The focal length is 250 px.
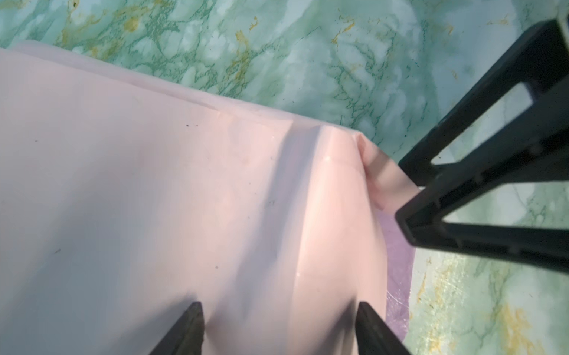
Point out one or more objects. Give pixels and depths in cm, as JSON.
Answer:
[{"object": "pink paper", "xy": [99, 196], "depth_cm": 10.5}]

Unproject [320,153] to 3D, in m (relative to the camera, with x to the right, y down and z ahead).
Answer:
(0.014, -0.009, 0.097)

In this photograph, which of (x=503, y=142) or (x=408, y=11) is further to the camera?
(x=408, y=11)

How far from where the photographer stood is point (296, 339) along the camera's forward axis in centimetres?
8.6

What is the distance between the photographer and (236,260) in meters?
0.095

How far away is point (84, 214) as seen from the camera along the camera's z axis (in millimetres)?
103

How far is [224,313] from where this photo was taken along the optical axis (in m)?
0.090

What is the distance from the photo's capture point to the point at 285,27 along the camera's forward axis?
0.683 ft

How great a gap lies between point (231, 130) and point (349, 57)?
5.45 inches

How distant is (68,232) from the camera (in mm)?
101

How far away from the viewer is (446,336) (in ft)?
0.518

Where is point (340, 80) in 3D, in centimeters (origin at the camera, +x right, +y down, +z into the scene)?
(4.4, -7.2, 19.6)

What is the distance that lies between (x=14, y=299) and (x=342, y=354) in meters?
0.127

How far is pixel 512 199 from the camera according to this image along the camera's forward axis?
0.173 meters

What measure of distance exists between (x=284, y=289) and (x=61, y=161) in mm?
113

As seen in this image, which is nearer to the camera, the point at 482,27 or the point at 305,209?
the point at 305,209

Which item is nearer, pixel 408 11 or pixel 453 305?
pixel 453 305

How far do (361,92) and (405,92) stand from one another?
0.033 meters
